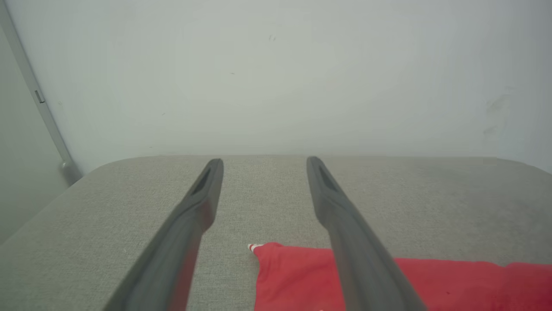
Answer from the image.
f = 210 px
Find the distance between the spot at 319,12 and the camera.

0.516 metres

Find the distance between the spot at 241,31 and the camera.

0.529 metres

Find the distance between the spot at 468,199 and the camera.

0.355 metres

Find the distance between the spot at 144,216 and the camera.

0.310 metres

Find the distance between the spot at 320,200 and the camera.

0.082 metres

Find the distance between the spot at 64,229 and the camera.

0.289 metres

